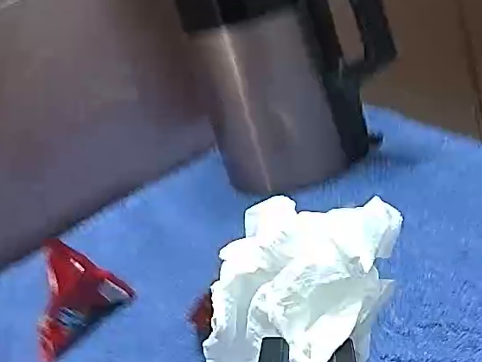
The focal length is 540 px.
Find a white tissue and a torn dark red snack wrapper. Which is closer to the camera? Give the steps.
White tissue: at (301, 279), depth ≈ 13.2 cm
Torn dark red snack wrapper: at (85, 291), depth ≈ 39.1 cm
Depths: 13.2 < 39.1
Answer: white tissue
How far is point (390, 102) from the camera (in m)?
0.799
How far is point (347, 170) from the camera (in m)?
0.499
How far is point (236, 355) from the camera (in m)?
0.135
